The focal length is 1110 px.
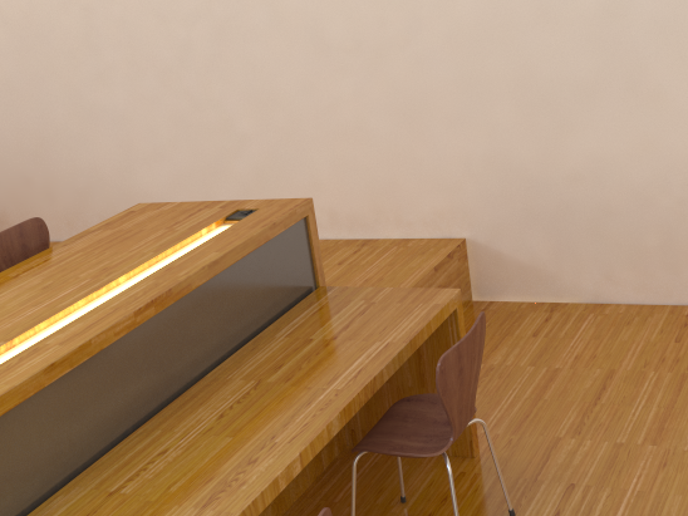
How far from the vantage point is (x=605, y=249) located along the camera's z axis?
5.04m

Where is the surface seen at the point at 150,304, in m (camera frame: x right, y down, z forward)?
(-0.54, 0.13, 3.06)

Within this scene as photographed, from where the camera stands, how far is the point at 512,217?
17.0 feet

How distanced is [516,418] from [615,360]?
0.60 m

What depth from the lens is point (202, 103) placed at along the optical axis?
5.67m

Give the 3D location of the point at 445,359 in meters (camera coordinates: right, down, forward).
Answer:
(0.27, 0.27, 2.99)

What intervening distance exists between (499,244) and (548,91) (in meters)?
0.75

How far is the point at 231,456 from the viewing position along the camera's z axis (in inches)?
109

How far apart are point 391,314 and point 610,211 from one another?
68.6 inches

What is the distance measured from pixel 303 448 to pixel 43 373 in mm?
669

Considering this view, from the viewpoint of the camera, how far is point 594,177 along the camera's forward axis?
195 inches

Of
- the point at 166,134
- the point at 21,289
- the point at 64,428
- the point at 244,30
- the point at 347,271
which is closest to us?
the point at 64,428

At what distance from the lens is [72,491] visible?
8.84 feet

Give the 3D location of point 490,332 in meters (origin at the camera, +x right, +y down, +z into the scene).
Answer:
(0.64, 0.33, 4.97)

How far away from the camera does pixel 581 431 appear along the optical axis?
3.97 metres

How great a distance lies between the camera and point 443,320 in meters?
3.61

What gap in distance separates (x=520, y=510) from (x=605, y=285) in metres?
1.81

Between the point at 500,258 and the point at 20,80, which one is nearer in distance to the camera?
the point at 500,258

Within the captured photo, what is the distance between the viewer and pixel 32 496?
2.64 m

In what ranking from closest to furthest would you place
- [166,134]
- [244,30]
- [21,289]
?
[21,289], [244,30], [166,134]

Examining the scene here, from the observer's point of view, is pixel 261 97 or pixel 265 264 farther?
pixel 261 97

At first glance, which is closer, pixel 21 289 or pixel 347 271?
pixel 21 289

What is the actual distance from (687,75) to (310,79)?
1691 millimetres
